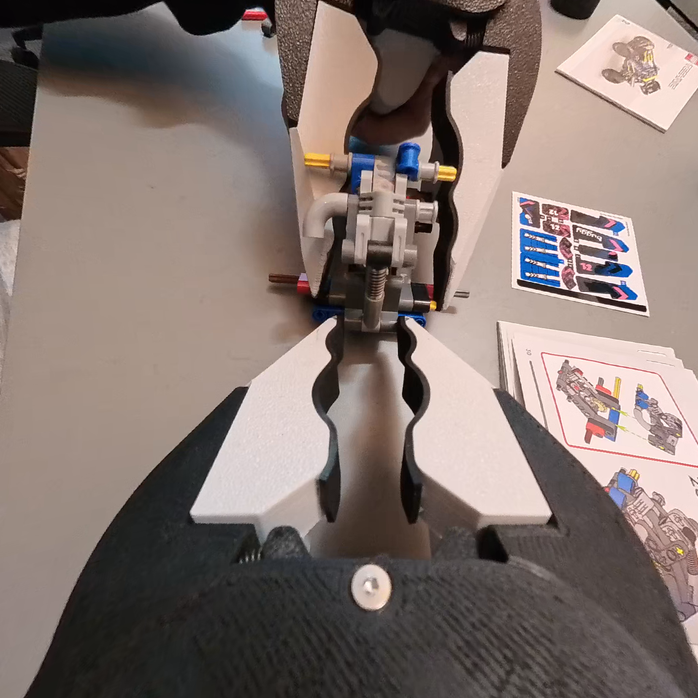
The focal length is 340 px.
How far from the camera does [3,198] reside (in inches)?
29.53

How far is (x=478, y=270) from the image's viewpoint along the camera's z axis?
7.72 inches

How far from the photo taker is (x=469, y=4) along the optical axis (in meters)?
0.121

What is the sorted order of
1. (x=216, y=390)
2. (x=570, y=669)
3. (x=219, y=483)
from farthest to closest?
(x=216, y=390)
(x=219, y=483)
(x=570, y=669)

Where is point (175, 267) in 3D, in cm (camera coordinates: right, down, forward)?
(-9.0, -4.3, 18.5)

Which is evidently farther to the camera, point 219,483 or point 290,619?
point 219,483

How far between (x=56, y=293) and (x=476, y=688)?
0.712 feet

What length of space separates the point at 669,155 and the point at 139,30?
412 mm

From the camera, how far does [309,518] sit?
2.86 inches

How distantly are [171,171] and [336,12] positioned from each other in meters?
0.135

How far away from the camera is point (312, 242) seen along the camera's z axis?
14.3 centimetres

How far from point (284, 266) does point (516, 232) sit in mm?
146

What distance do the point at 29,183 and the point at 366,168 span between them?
0.197 m

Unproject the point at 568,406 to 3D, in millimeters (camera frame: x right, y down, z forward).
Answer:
(103, 27, 152)

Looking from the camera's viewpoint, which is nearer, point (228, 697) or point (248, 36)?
point (228, 697)

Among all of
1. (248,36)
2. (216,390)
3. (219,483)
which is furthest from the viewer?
(248,36)

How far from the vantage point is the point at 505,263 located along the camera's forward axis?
199 millimetres

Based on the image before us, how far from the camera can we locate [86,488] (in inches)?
5.60

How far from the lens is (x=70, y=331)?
0.167m

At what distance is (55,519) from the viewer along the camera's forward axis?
13.7 cm

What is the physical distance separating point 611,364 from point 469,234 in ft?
0.350

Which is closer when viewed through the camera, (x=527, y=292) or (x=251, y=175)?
(x=527, y=292)

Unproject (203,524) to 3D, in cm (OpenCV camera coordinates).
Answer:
(-2.6, 3.2, 6.4)
